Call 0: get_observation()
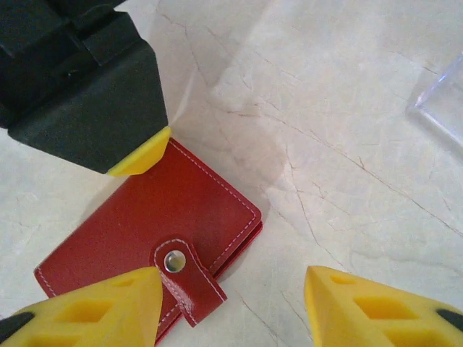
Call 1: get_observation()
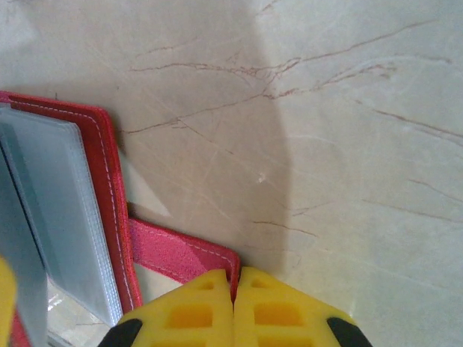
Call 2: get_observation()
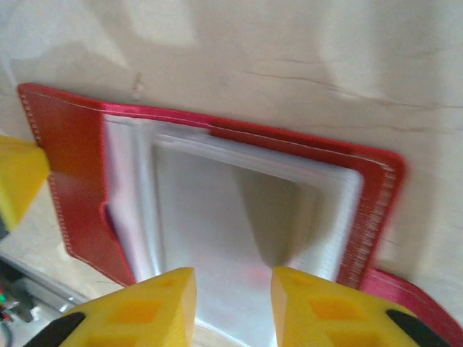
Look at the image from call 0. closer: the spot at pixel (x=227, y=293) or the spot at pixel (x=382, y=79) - the spot at pixel (x=227, y=293)
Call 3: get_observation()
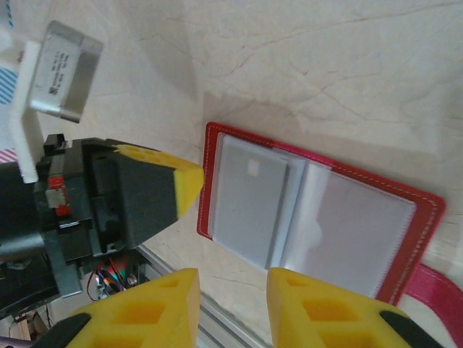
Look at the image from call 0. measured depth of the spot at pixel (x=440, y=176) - 15.3 centimetres
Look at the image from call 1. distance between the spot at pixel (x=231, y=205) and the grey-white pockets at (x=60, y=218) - 7.5 centimetres
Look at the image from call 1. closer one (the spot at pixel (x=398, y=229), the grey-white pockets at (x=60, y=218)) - the spot at pixel (x=398, y=229)
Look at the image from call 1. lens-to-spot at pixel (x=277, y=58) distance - 6.3 centimetres
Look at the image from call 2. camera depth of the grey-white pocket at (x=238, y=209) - 9.3 centimetres
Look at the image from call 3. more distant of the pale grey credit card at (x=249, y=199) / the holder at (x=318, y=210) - the pale grey credit card
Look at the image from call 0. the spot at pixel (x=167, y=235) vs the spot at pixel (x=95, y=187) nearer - the spot at pixel (x=167, y=235)
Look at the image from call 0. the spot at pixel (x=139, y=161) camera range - 13.1 centimetres
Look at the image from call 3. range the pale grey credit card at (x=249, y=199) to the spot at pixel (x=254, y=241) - 3.3 centimetres
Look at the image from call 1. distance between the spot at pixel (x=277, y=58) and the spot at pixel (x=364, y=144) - 2.6 centimetres
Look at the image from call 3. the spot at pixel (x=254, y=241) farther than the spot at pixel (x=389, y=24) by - 7.7 centimetres
